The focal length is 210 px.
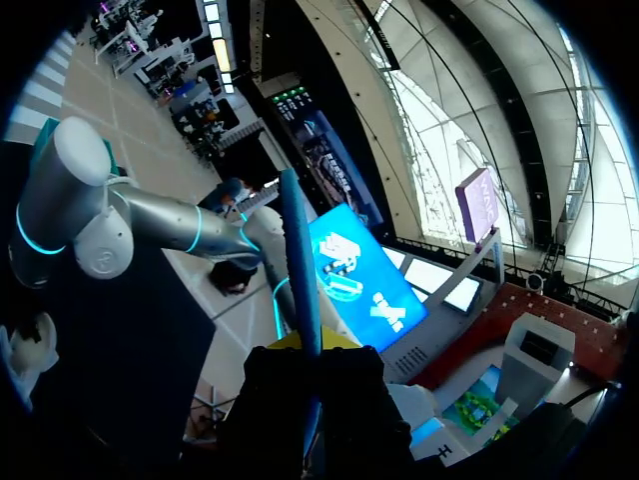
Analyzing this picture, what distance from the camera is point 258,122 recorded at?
5.883 metres

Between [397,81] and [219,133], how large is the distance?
5623mm

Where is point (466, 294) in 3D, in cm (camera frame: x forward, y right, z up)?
(228.3, 201.6, -66.7)

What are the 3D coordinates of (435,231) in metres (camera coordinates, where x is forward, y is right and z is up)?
(5.277, 3.323, 0.381)

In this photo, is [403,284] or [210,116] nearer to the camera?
[403,284]

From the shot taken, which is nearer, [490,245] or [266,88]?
[490,245]

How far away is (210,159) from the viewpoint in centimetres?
591.0

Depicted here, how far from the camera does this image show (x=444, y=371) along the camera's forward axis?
168.8 cm

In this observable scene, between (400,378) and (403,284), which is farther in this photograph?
(400,378)

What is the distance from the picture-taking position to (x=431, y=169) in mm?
4782

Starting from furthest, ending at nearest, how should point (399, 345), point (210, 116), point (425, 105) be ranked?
point (210, 116) > point (425, 105) > point (399, 345)

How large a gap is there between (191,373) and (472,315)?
9.438 feet

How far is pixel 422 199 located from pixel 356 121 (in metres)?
2.944

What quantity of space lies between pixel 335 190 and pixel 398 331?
5.690 meters

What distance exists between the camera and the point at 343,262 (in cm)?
144.7

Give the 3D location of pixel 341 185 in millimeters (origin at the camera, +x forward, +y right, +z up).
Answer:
(6383, 762, 1853)

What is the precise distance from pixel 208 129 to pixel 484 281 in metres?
7.937

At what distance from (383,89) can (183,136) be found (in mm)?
5992

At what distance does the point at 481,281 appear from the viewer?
2.220 meters

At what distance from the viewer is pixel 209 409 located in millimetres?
1137

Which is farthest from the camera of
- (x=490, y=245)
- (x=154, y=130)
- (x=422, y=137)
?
(x=422, y=137)

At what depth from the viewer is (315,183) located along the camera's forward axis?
6.583 m

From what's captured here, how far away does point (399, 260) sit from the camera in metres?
3.963
